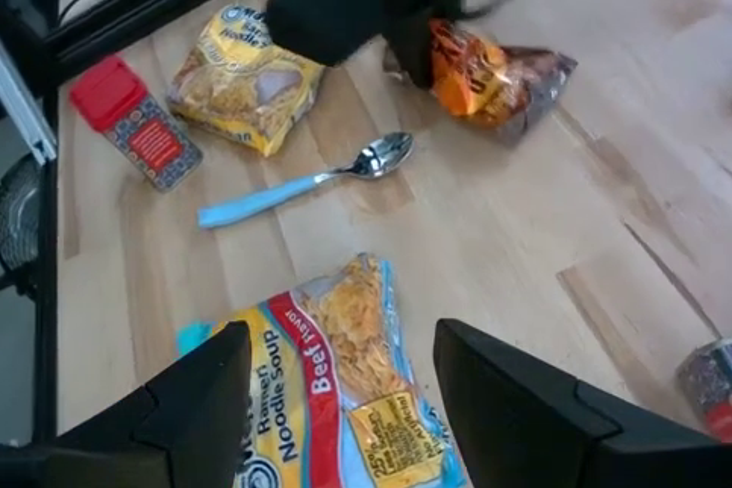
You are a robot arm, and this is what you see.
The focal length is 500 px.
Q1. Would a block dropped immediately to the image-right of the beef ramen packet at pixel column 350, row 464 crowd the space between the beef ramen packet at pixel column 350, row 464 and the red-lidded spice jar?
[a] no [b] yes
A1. [a]

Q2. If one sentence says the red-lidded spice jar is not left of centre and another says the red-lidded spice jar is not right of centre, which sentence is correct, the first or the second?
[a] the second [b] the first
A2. [a]

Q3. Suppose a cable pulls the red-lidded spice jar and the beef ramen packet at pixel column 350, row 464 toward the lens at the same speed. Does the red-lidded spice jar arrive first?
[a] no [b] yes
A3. [a]

